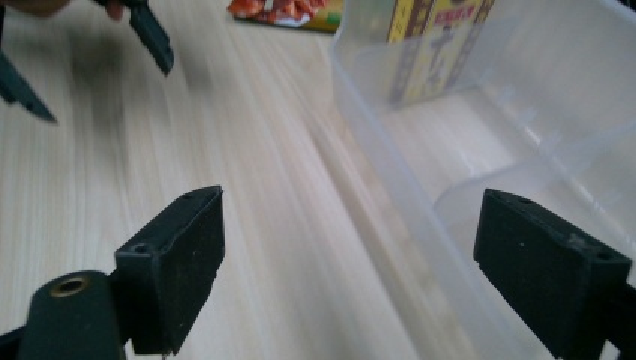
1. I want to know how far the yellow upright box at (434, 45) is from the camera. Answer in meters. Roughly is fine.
About 0.22 m.
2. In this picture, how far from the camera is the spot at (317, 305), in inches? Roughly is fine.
Roughly 7 in.
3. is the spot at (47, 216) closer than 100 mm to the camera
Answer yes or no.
no
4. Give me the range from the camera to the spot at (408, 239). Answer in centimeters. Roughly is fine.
It's 20 cm away.
